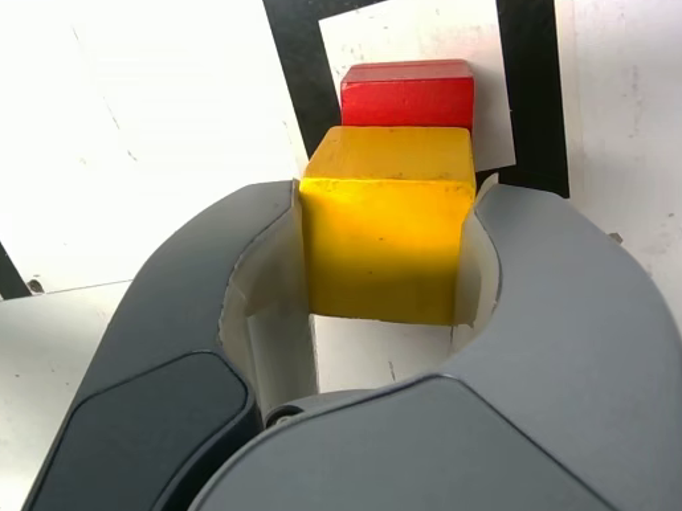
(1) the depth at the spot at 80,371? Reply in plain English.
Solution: Estimated at 29.1 cm.
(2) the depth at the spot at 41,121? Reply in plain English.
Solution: It's about 21.7 cm away.
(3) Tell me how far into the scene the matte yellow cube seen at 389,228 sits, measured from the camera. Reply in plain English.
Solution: 11.7 cm, roughly.
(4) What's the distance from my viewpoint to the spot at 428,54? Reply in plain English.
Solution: Around 18.7 cm.
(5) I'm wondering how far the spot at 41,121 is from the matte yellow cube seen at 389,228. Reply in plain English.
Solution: Close to 18.3 cm.
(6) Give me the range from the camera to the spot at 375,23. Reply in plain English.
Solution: It's 18.4 cm away.
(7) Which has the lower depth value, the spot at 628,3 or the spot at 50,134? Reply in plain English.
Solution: The nearer one is the spot at 628,3.
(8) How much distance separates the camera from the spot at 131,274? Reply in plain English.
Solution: Estimated at 25.2 cm.
